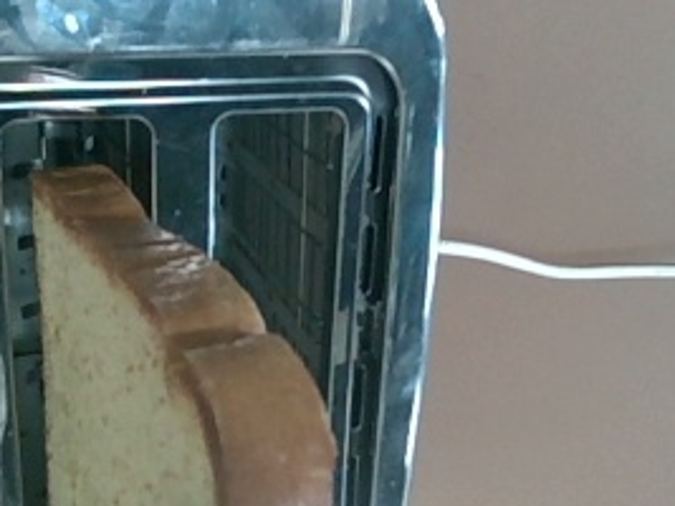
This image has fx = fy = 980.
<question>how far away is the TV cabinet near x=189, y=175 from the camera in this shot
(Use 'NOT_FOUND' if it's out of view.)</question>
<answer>NOT_FOUND</answer>
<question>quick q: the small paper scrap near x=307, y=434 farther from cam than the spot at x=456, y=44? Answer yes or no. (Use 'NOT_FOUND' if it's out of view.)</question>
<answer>NOT_FOUND</answer>
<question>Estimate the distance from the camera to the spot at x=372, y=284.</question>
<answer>287 mm from the camera.</answer>
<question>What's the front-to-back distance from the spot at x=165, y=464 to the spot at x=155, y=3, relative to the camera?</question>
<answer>Approximately 69 mm.</answer>
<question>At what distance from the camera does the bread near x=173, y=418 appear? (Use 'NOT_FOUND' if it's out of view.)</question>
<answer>Depth: 154 mm.</answer>
